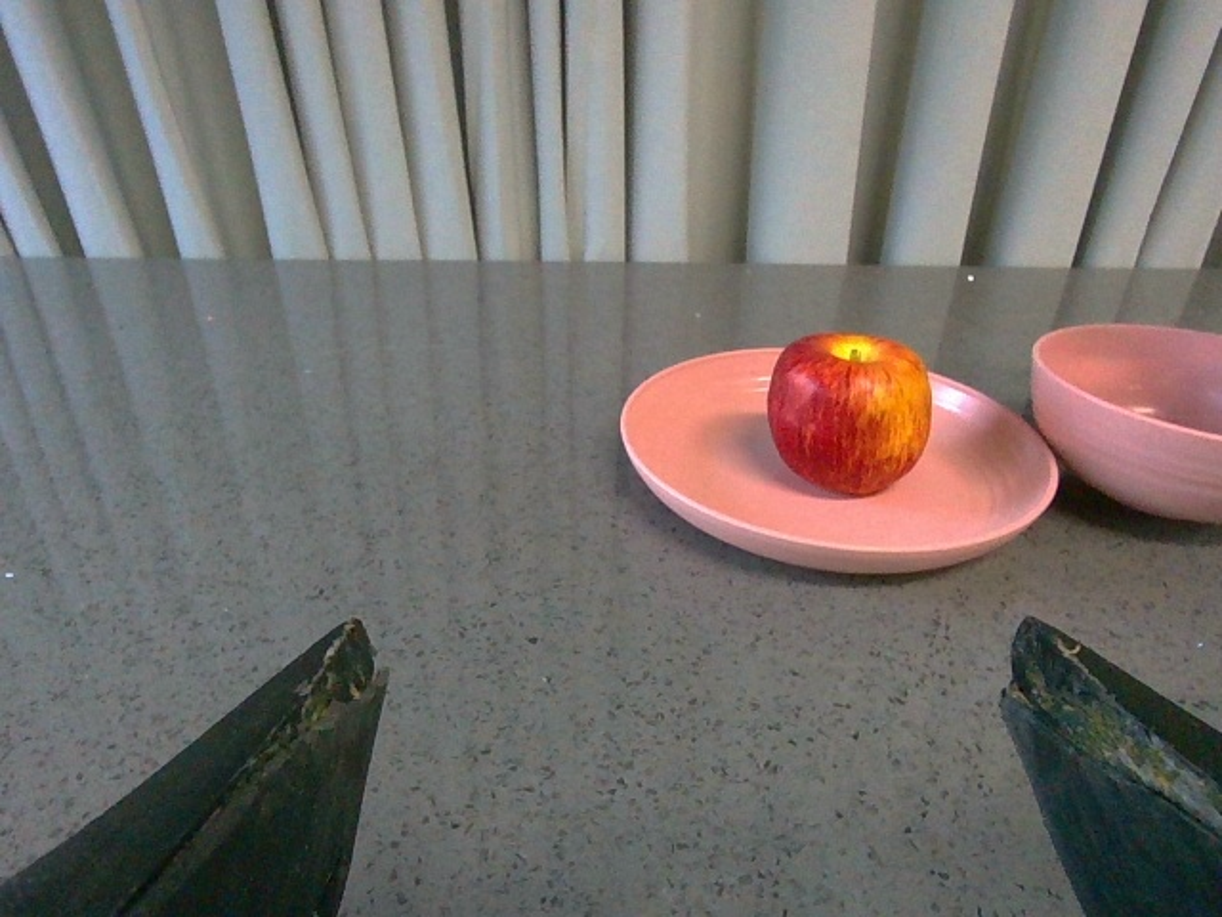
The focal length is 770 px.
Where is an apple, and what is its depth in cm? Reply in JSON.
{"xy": [850, 396], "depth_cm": 31.0}
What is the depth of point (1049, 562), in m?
0.312
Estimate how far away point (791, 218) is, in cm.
69.5
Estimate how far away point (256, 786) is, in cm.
7.1
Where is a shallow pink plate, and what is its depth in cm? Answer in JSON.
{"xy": [694, 425], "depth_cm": 39.6}
